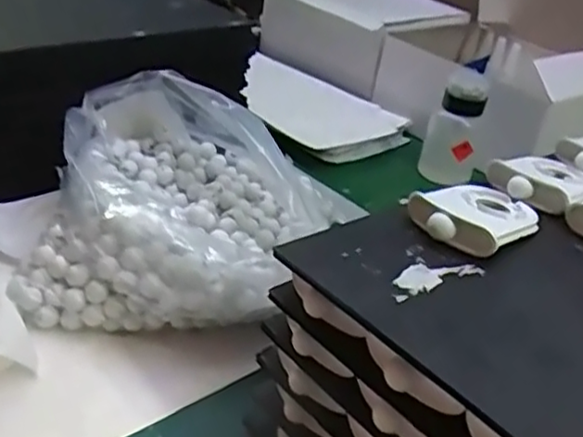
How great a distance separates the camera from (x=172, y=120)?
1.912ft

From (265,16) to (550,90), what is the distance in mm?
494

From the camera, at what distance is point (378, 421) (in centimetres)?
32.4

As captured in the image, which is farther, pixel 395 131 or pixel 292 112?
pixel 395 131

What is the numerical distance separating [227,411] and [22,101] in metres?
0.284

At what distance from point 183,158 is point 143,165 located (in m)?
0.037

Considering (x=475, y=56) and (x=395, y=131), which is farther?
(x=475, y=56)

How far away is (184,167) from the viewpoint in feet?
1.939

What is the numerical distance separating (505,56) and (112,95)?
596 mm

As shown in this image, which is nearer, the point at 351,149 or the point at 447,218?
the point at 447,218

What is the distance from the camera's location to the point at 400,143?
846 mm

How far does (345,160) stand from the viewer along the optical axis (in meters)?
0.789

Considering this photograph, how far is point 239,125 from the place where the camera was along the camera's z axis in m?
0.497

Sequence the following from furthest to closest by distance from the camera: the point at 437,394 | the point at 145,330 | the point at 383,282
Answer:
the point at 145,330, the point at 383,282, the point at 437,394

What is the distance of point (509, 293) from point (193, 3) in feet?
1.678

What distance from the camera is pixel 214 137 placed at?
58.9 centimetres

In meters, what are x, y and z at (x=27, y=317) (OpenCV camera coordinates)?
(-0.179, 0.067, 0.450)

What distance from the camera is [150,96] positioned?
58.8 centimetres

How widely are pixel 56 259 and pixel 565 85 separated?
596mm

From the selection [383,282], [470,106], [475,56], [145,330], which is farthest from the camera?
[475,56]

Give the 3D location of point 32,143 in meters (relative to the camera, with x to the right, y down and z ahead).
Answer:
(-0.217, -0.063, 0.556)

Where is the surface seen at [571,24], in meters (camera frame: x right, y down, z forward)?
(0.366, -0.254, 0.890)

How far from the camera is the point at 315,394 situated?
0.365m
